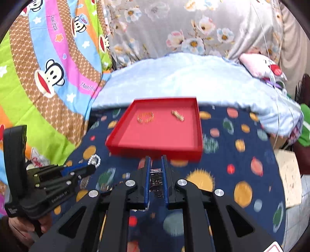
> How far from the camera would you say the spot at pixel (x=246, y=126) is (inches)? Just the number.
12.7
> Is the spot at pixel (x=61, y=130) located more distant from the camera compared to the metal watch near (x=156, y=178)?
yes
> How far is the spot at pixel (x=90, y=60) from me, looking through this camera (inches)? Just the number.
25.9
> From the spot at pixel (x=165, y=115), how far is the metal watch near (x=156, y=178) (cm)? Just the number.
33.4
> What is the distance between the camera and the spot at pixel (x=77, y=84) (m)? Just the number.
0.555
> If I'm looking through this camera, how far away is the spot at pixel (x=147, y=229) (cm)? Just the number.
17.3
